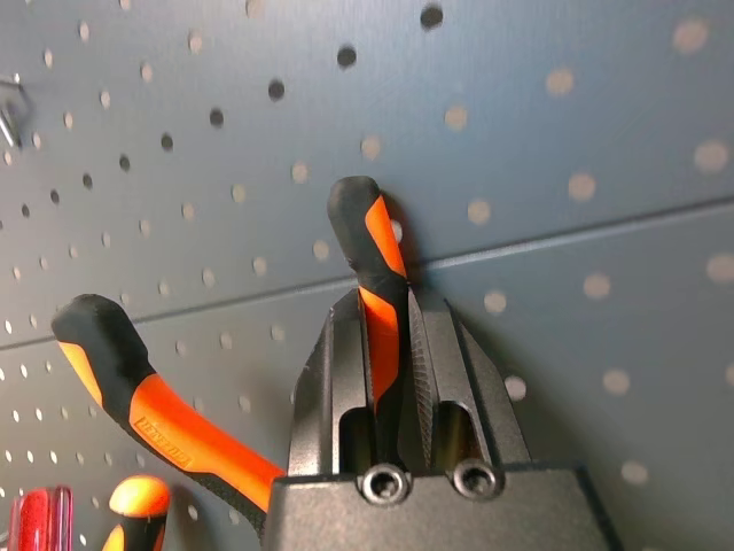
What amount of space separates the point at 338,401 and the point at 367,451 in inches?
0.41

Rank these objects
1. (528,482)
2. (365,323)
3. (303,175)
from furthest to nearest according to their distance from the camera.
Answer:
(303,175), (365,323), (528,482)

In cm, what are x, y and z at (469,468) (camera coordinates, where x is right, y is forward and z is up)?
(1.5, 6.4, -2.7)

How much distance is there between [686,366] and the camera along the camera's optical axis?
116 millimetres

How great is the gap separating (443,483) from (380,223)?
7.6 centimetres

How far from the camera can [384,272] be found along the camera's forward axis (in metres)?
0.117

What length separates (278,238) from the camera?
6.36 inches

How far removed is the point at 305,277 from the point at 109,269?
0.348 ft

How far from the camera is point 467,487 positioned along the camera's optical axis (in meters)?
0.062

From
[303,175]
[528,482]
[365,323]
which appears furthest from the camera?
[303,175]

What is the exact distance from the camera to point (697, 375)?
11.5 centimetres

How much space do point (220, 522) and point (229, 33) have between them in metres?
0.198

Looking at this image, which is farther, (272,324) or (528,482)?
(272,324)

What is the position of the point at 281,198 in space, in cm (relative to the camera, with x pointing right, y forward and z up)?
(-2.8, 15.8, 2.7)

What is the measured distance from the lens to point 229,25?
15.6cm

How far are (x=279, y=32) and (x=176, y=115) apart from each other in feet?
0.178

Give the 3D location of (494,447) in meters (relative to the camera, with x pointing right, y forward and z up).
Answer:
(0.022, 0.075, -0.029)

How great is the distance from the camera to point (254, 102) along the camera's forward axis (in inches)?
6.16

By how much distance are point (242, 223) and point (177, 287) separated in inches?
1.79

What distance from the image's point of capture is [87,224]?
8.14 inches

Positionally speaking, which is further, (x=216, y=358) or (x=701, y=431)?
(x=216, y=358)

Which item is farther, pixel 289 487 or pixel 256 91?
pixel 256 91

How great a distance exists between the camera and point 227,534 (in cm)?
19.5
